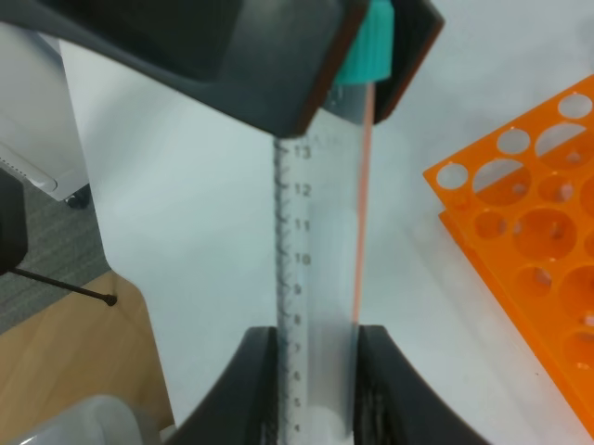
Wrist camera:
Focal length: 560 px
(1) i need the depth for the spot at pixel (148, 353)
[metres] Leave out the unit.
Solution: 1.099
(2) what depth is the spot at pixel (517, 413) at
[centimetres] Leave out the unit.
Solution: 11.5
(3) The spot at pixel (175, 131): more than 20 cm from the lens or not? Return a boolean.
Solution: true
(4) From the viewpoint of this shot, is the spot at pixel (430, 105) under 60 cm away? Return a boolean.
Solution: true
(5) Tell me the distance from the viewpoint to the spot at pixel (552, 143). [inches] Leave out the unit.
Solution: 11.3
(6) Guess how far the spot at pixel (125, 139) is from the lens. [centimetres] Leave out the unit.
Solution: 46.2
